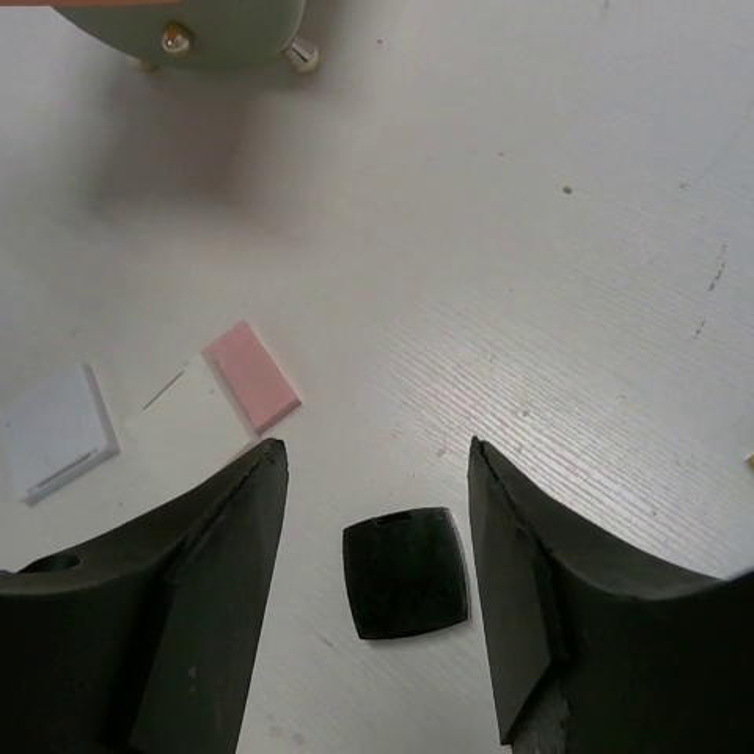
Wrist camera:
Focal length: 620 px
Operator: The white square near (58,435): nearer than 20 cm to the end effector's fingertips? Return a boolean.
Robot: False
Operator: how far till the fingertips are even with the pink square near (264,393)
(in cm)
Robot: 17.0
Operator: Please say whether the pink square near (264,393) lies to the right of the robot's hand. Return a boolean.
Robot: False
